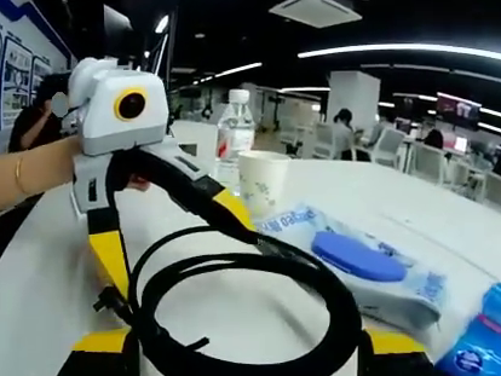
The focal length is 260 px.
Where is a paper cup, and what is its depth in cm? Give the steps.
Location: (261, 167)
Opposite edges: (240, 184), (283, 184)
Size in pixels = 283 − 240 = 43 px
Physical size ≈ 6.0 cm
Depth = focal length × physical size / size in pixels = 260 × 6.0 / 43 = 36.3 cm
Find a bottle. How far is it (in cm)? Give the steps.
Location: (235, 125)
Opposite edges: (218, 141), (252, 142)
Size in pixels = √((252 − 218)² + (142 − 141)²) = 34 px
Physical size ≈ 5.4 cm
Depth = focal length × physical size / size in pixels = 260 × 5.4 / 34 = 41.3 cm
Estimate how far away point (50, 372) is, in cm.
10.3
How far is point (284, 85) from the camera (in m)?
4.850
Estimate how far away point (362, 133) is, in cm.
306.2
